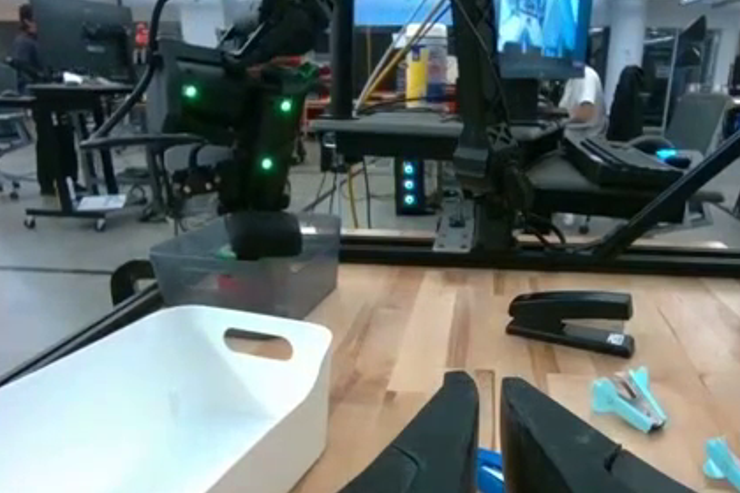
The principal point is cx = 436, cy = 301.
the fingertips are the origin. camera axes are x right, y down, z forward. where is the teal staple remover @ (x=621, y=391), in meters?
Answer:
(0.140, 0.054, 0.355)
